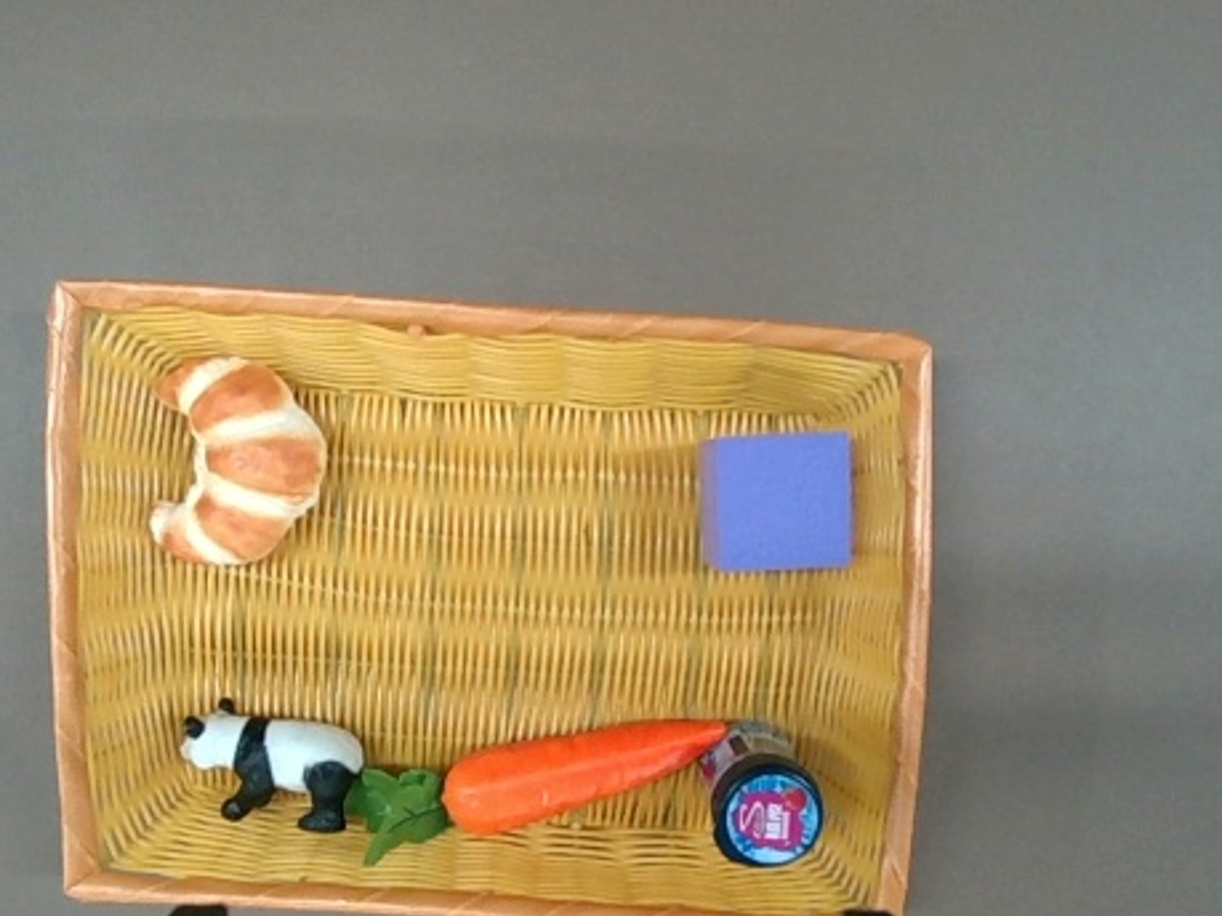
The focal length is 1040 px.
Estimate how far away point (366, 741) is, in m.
0.528
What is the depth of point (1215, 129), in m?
0.513
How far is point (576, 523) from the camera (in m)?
0.523
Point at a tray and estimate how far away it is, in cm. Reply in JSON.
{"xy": [493, 581], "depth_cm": 52.5}
